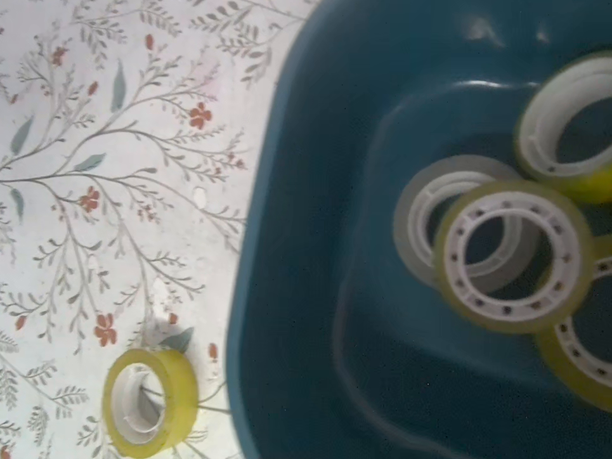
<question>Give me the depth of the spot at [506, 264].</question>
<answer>148 millimetres</answer>
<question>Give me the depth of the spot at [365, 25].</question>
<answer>147 millimetres</answer>
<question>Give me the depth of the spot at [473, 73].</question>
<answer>171 millimetres</answer>
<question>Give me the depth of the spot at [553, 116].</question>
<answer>146 millimetres</answer>
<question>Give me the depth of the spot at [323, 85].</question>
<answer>146 millimetres</answer>
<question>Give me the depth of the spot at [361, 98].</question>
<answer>167 millimetres</answer>
